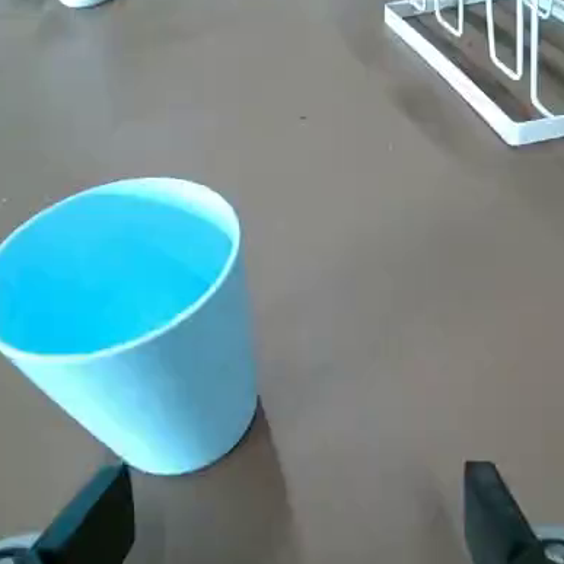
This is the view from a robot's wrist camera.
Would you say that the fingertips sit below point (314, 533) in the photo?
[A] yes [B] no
B
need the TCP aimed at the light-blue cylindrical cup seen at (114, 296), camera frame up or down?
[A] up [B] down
A
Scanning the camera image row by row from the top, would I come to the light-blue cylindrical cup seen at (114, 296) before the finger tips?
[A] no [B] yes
B
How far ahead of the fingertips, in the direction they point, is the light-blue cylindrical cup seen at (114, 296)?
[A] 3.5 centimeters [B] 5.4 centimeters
B
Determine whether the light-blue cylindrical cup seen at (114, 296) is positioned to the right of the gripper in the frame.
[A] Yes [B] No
B
